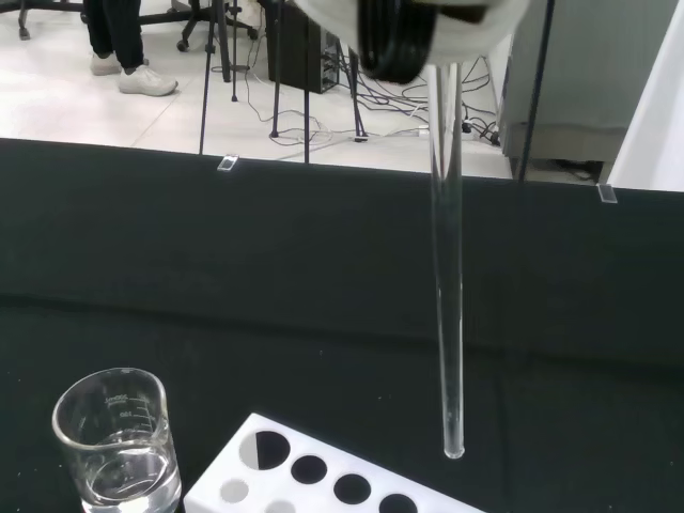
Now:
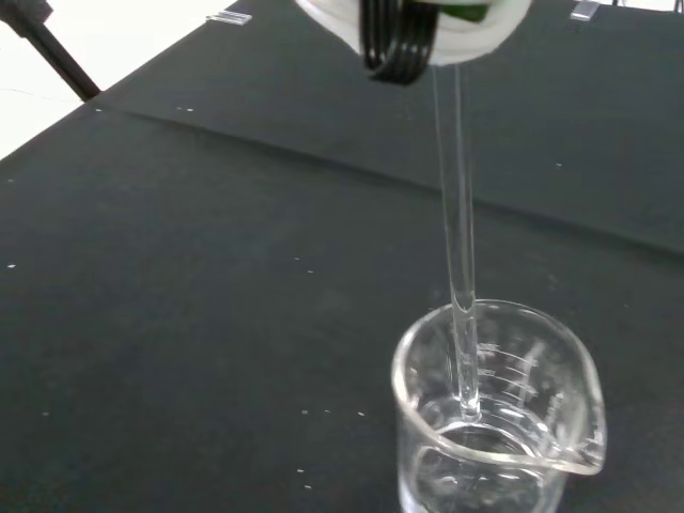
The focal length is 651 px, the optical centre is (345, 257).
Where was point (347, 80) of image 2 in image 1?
[46, 232]
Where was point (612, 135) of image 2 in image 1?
[238, 252]
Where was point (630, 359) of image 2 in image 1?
[235, 393]
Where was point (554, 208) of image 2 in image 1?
[196, 307]
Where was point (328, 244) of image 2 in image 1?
[31, 358]
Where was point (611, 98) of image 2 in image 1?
[240, 227]
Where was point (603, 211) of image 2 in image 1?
[228, 304]
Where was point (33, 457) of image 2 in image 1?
out of view
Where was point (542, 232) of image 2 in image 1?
[188, 324]
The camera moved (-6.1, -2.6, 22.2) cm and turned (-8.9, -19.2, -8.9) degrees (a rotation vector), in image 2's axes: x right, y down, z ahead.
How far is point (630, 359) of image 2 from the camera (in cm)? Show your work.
Match in image 1: (235, 393)
Lens distortion: small
Corrected for the turn = (235, 393) rotated by (8.9, 19.2, 8.9) degrees = (443, 288)
Parallax in x = 443 − 630 = -187 px
Pixels from centre = 443 − 345 = 98 px
Depth = (focal length × move right − pixels from centre × move ahead) ÷ parallax = (651 × (-6.1) − 98 × 22.2) ÷ (-187) = (-3971.1 − 2175.6) ÷ (-187) = -6146.7 ÷ (-187) = 32.9 cm
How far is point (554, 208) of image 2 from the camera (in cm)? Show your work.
Match in image 1: (196, 307)
Lens distortion: small
Corrected for the turn = (196, 307) rotated by (8.9, 19.2, 8.9) degrees = (419, 199)
Parallax in x = 419 − 554 = -135 px
Pixels from centre = 419 − 345 = 74 px
Depth = (focal length × move right − pixels from centre × move ahead) ÷ parallax = (651 × (-6.1) − 74 × 22.2) ÷ (-135) = (-3971.1 − 1642.8) ÷ (-135) = -5613.9 ÷ (-135) = 41.6 cm
